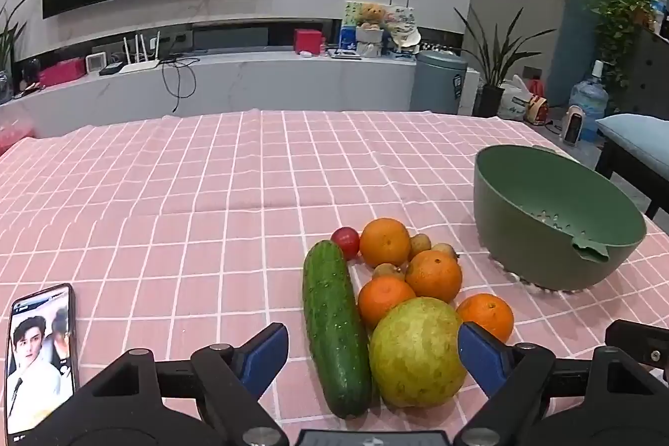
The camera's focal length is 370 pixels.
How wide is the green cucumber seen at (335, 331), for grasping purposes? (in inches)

My estimate is 1.4 inches.

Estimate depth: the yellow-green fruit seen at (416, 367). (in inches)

Estimated at 7.5 inches.

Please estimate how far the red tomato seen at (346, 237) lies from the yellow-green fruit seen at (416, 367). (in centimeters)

Just about 15.5 centimeters.

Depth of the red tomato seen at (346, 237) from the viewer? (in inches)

About 12.6 inches.

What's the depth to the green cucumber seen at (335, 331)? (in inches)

I'd estimate 8.8 inches.

